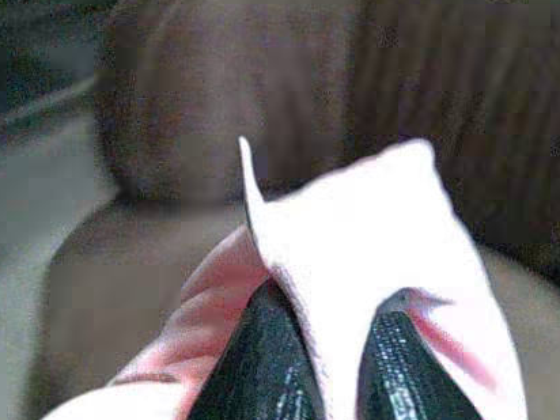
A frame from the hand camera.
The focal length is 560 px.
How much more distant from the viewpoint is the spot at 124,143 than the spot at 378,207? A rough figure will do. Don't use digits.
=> Fifty centimetres.
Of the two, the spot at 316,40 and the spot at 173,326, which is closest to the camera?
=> The spot at 173,326.
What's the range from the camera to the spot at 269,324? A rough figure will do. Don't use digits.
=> Seven centimetres.
